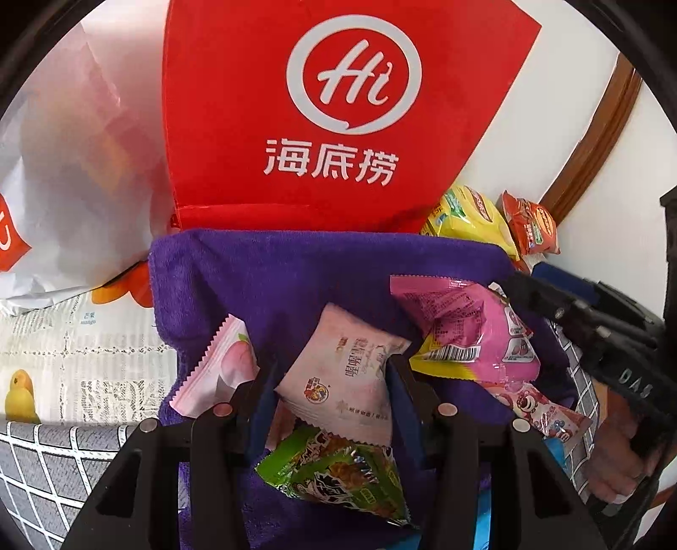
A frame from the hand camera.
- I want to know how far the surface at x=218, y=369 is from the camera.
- The surface at x=218, y=369 has a depth from the camera of 10.6 cm.
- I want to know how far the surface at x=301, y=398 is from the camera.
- The surface at x=301, y=398 has a depth from the camera of 9.9 cm.
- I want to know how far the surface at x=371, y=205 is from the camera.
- The surface at x=371, y=205 has a depth from the camera of 20.3 cm.
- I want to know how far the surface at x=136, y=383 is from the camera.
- The surface at x=136, y=383 has a depth from the camera of 12.9 cm.
